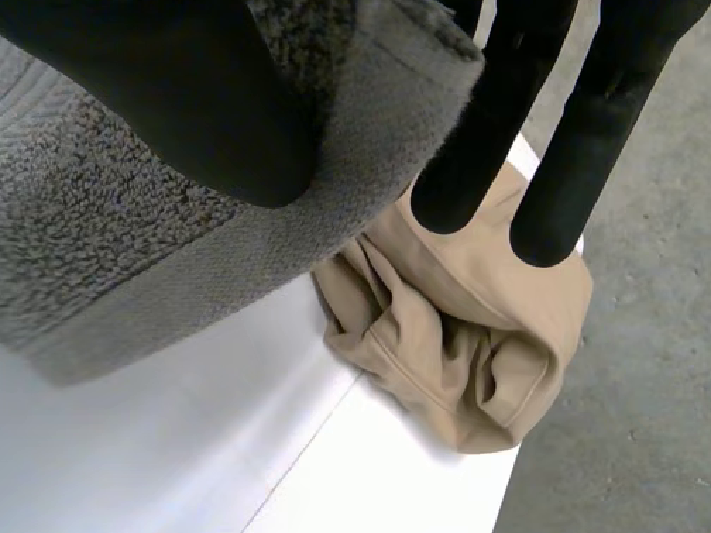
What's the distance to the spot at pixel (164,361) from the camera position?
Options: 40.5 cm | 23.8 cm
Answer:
23.8 cm
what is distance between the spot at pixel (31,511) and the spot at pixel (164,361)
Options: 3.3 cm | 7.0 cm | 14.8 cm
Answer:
7.0 cm
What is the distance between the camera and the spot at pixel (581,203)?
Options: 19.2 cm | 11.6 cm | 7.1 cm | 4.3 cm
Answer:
11.6 cm
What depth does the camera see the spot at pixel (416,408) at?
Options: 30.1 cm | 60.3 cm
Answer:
30.1 cm
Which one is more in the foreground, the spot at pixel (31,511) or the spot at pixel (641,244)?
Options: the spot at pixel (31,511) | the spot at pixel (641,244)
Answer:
the spot at pixel (31,511)
